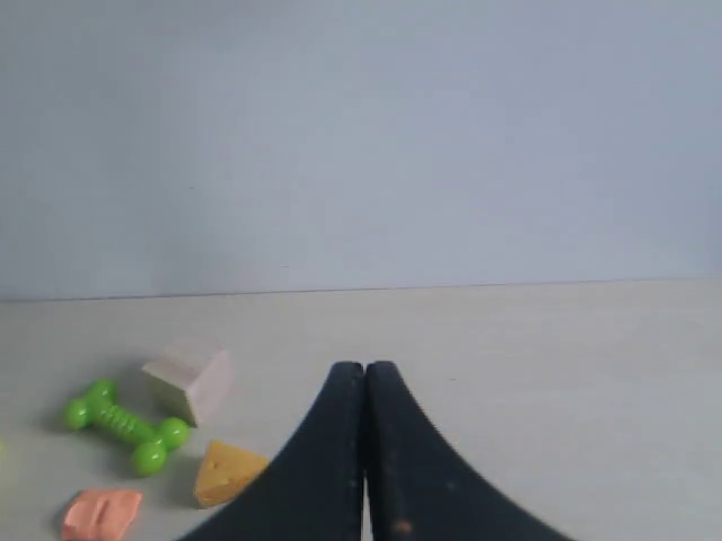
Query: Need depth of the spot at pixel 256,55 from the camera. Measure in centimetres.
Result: The camera is 51.3 centimetres from the spot at pixel 256,55.
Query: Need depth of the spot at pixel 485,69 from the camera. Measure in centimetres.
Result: The camera is 51.8 centimetres from the spot at pixel 485,69.
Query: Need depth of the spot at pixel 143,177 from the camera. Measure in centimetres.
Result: The camera is 60.4 centimetres from the spot at pixel 143,177.
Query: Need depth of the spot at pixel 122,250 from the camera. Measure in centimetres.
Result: The camera is 67.4 centimetres from the spot at pixel 122,250.
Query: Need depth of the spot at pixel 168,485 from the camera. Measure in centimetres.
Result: The camera is 52.6 centimetres from the spot at pixel 168,485.
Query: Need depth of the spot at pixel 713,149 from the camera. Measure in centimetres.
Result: The camera is 57.4 centimetres from the spot at pixel 713,149.
